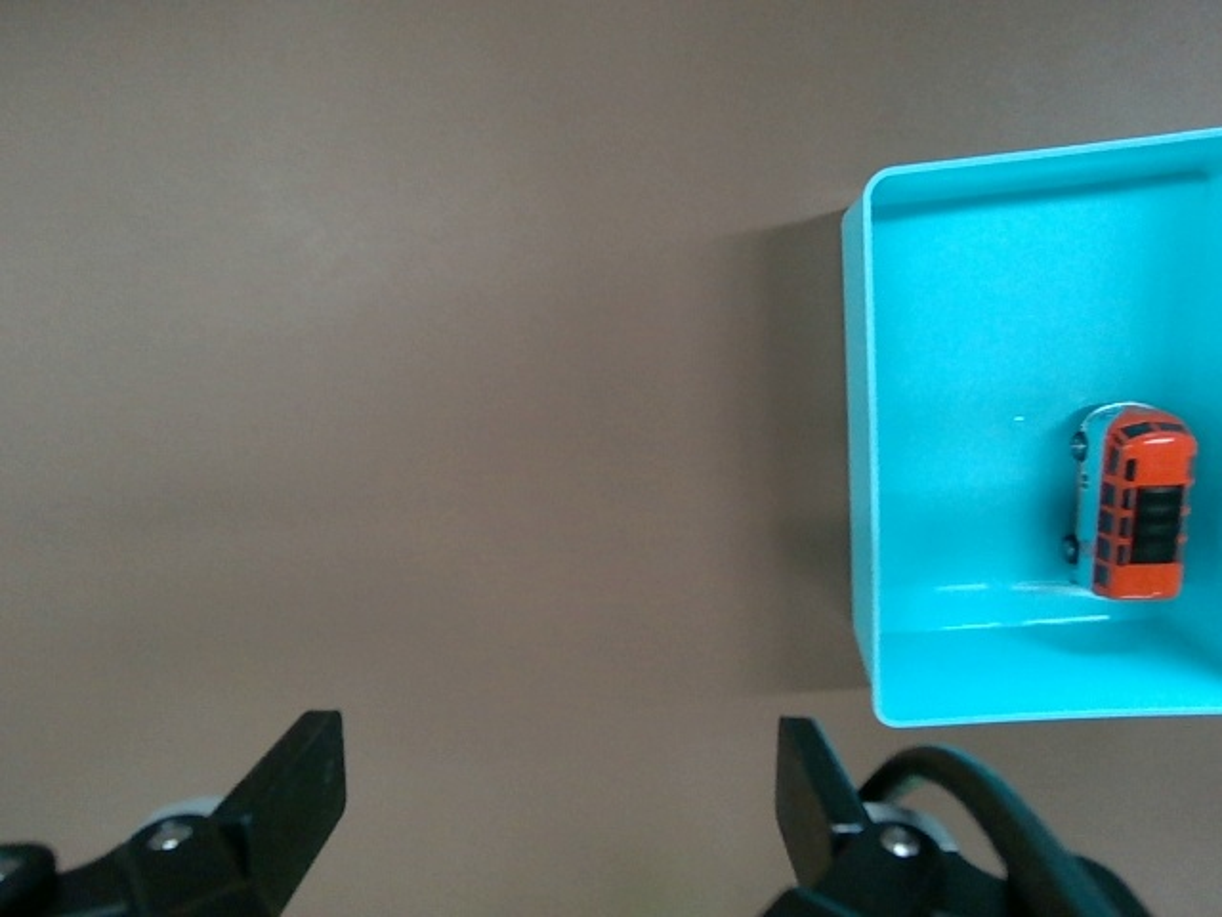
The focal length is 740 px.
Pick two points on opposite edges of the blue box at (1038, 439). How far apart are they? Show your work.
True size ≈ 31.5 cm
Endpoints: (1031, 151), (1046, 718)
Apparent size = √((1046 − 1031)² + (718 − 151)²) = 567 px
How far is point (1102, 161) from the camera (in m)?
0.391
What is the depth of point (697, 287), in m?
0.490
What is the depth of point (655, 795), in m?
0.583
